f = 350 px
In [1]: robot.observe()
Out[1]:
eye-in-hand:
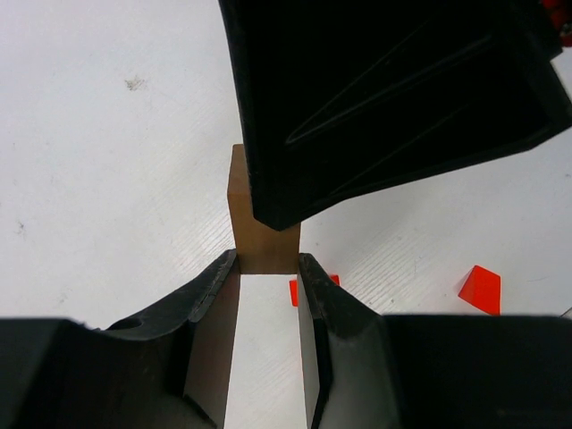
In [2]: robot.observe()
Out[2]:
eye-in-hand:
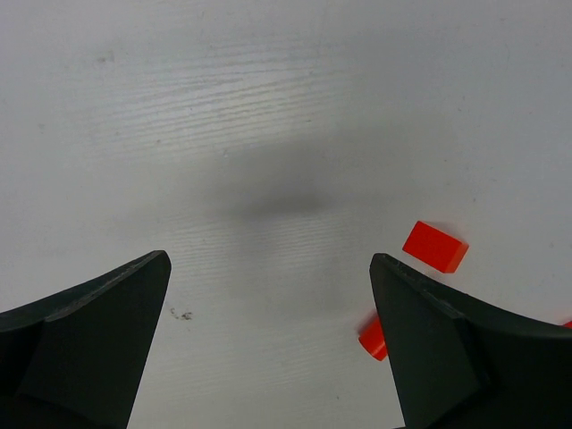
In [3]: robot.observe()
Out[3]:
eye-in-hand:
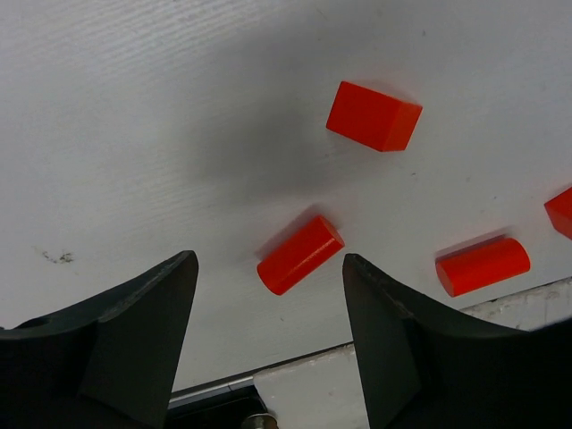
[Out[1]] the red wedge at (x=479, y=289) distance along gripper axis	0.066 m
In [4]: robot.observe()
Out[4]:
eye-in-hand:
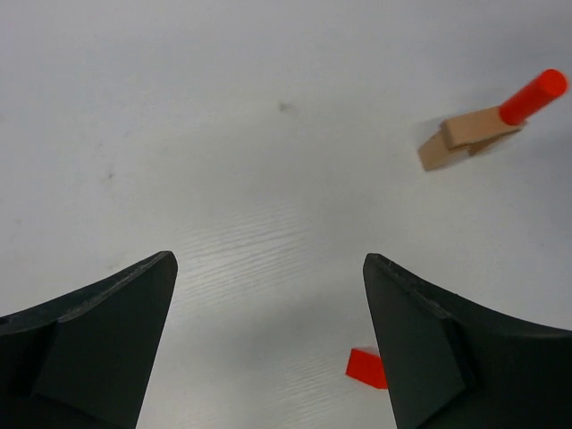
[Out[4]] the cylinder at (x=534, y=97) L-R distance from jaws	right 0.206 m
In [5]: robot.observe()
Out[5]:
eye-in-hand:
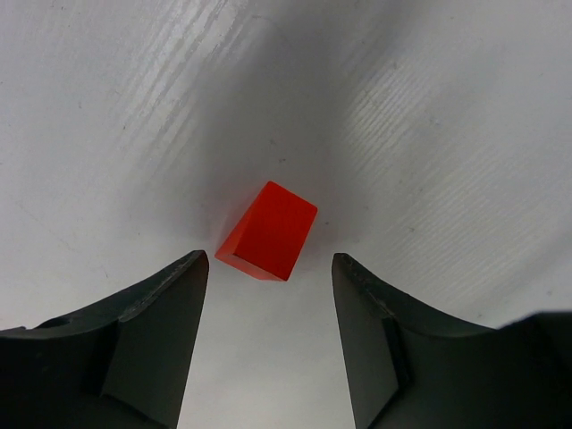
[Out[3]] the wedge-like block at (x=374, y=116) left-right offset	right 0.050 m
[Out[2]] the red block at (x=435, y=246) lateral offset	right 0.116 m
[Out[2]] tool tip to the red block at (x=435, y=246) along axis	0.063 m
